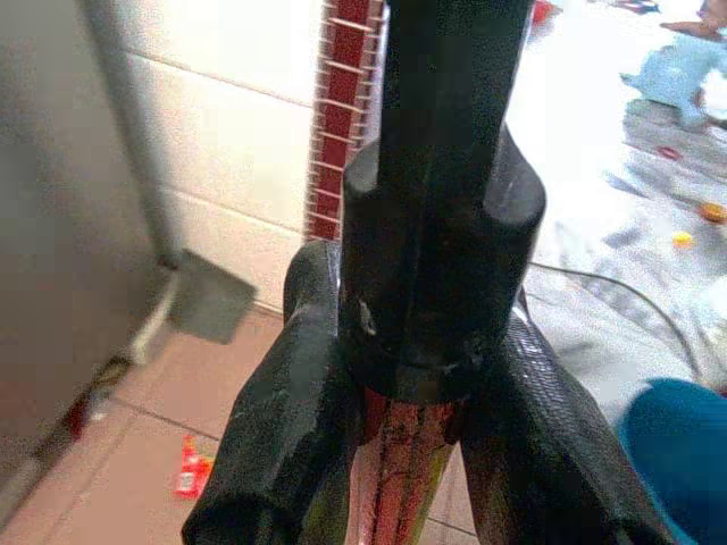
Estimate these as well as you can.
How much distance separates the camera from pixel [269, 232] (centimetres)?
Estimated at 81.6 centimetres.

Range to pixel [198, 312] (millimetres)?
It's about 929 millimetres away.

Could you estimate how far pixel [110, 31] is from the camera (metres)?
That's 0.636 metres.

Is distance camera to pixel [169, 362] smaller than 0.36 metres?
No.

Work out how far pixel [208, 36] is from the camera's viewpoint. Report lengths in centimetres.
Roughly 59.1 centimetres.

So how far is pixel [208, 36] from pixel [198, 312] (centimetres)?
Around 53.5 centimetres, point to point.

